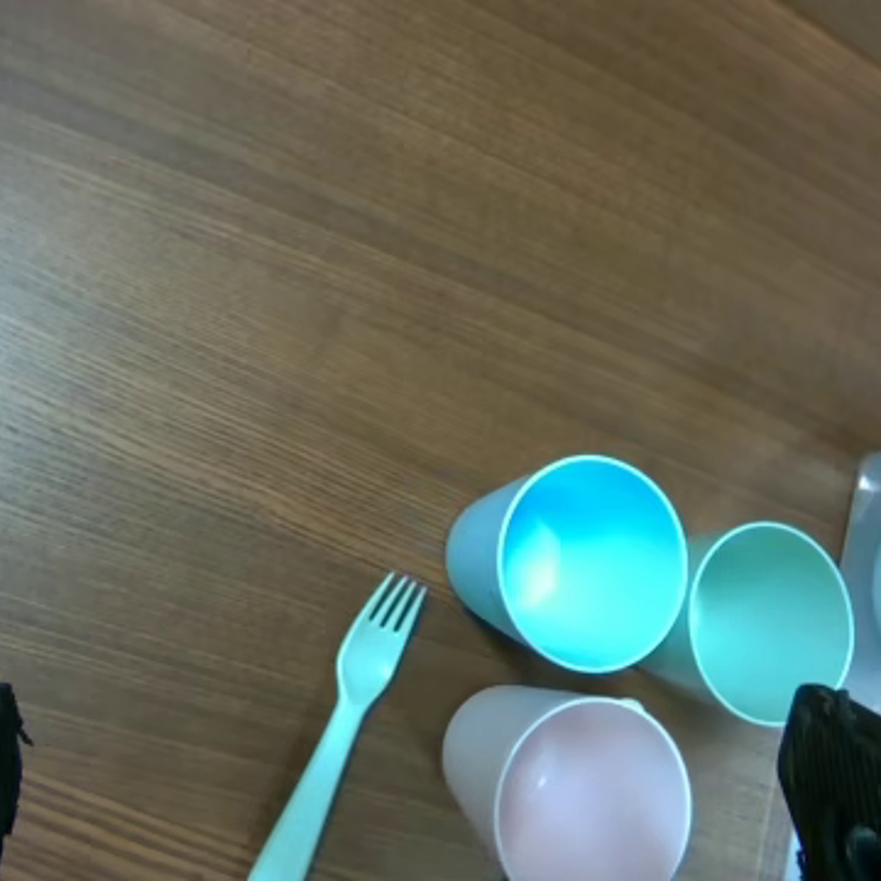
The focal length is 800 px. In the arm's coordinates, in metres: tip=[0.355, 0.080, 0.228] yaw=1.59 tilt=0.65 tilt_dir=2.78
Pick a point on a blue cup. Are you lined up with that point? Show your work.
Blue cup: at (568, 542)
Where the gripper would land if lowered vertically: (243, 602)
Offset right in the picture ≈ 0.140 m
Offset up in the picture ≈ 0.026 m
Picture right, in the arm's axes = (cos(yaw), sin(yaw)) = (cos(1.59), sin(1.59)) = (-0.019, 1.000)
Picture up, in the arm's axes = (-sin(yaw), cos(yaw)) = (-1.000, -0.019)
Move = offset right * picture right + offset up * picture up = 0.140 * (-0.019, 1.000) + 0.026 * (-1.000, -0.019) = (-0.029, 0.140) m
Goal = tip + move = (0.355, 0.080) + (-0.029, 0.140) = (0.326, 0.220) m
Distance to move = sqrt((-0.029)^2 + 0.140^2) = 0.143 m
Lined up (within 0.02 m)? 0.143 >= 0.02, so no
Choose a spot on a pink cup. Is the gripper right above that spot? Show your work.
Pink cup: at (564, 767)
Where the gripper would land if lowered vertically: (243, 602)
Offset right in the picture ≈ 0.114 m
Offset up in the picture ≈ -0.057 m
Picture right, in the arm's axes = (cos(yaw), sin(yaw)) = (cos(1.59), sin(1.59)) = (-0.019, 1.000)
Picture up, in the arm's axes = (-sin(yaw), cos(yaw)) = (-1.000, -0.019)
Move = offset right * picture right + offset up * picture up = 0.114 * (-0.019, 1.000) + (-0.057) * (-1.000, -0.019) = (0.055, 0.115) m
Goal = tip + move = (0.355, 0.080) + (0.055, 0.115) = (0.410, 0.195) m
Distance to move = sqrt(0.055^2 + 0.115^2) = 0.127 m
Lined up (within 0.02 m)? 0.127 >= 0.02, so no
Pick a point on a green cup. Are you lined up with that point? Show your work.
Green cup: at (759, 639)
Where the gripper would land if lowered vertically: (243, 602)
Offset right in the picture ≈ 0.212 m
Offset up in the picture ≈ -0.015 m
Picture right, in the arm's axes = (cos(yaw), sin(yaw)) = (cos(1.59), sin(1.59)) = (-0.019, 1.000)
Picture up, in the arm's axes = (-sin(yaw), cos(yaw)) = (-1.000, -0.019)
Move = offset right * picture right + offset up * picture up = 0.212 * (-0.019, 1.000) + (-0.015) * (-1.000, -0.019) = (0.011, 0.212) m
Goal = tip + move = (0.355, 0.080) + (0.011, 0.212) = (0.366, 0.292) m
Distance to move = sqrt(0.011^2 + 0.212^2) = 0.212 m
Lined up (within 0.02 m)? 0.212 >= 0.02, so no
